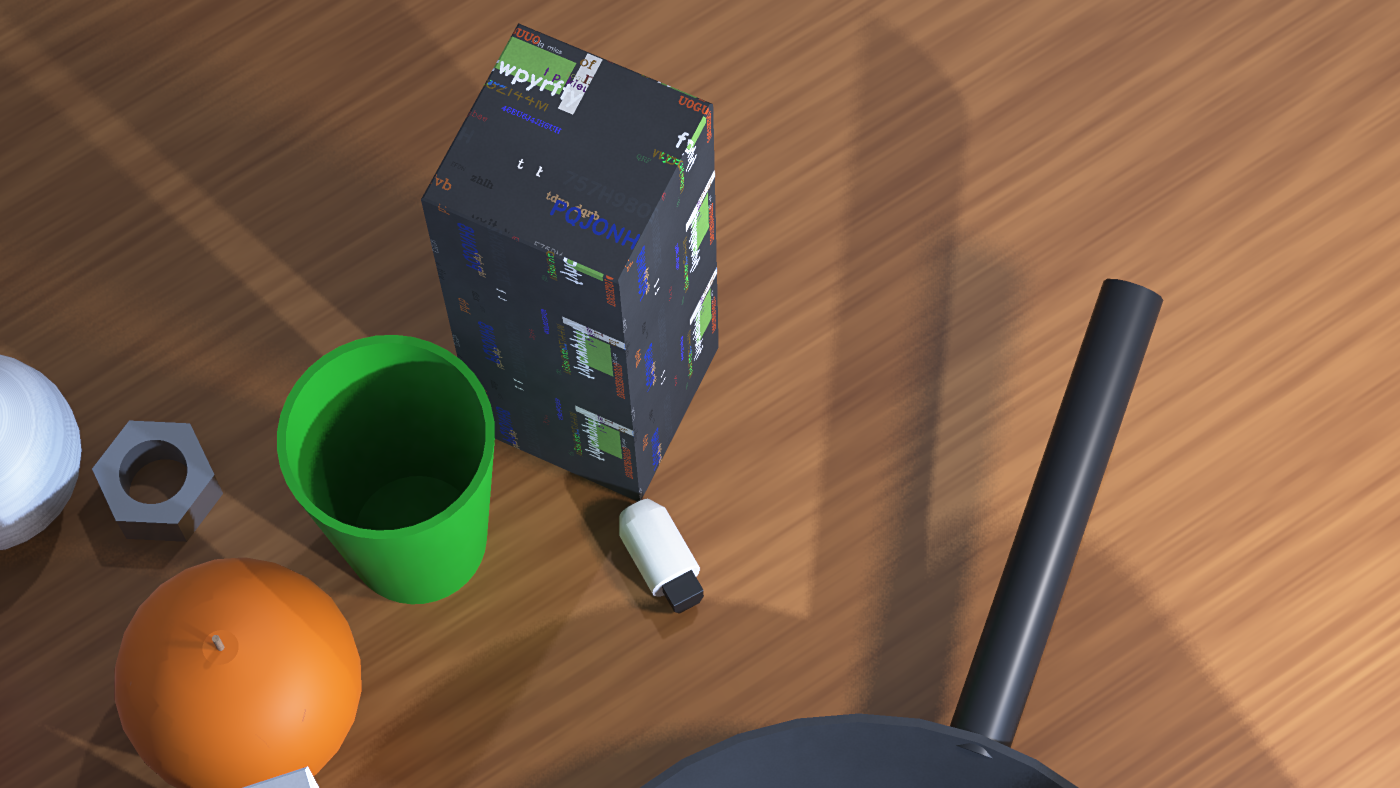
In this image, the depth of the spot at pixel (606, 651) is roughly 110.6 centimetres.
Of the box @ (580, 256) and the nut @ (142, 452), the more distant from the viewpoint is the nut.
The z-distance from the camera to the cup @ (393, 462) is 111.5 centimetres.
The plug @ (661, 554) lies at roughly 110.1 centimetres from the camera.
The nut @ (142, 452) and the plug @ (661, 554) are 19.4 centimetres apart.
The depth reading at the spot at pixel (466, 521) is 103.9 centimetres.
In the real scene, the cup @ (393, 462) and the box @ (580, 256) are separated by 19.9 centimetres, point to point.
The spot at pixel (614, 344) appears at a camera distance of 98.9 centimetres.
